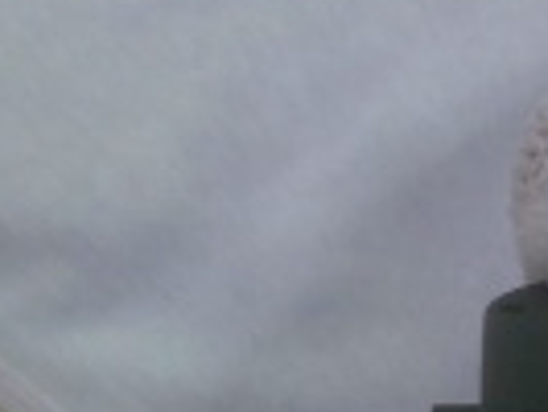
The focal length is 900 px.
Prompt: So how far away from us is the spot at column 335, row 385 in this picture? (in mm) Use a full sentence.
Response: Measured from the camera, the spot at column 335, row 385 is 152 mm away.

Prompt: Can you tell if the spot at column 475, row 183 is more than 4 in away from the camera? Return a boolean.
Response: true

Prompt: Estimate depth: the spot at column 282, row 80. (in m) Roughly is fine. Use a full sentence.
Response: From where the picture was taken, the spot at column 282, row 80 is about 0.19 m away.

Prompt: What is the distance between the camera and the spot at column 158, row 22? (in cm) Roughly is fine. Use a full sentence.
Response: The camera is separated from the spot at column 158, row 22 by 20 cm.

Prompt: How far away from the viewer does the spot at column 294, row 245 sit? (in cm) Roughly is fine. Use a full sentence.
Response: Looking through the camera, the spot at column 294, row 245 is about 17 cm away.

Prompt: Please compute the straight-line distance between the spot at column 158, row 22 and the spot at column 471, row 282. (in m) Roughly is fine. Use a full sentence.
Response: The Euclidean distance from the spot at column 158, row 22 to the spot at column 471, row 282 measures 0.09 m.

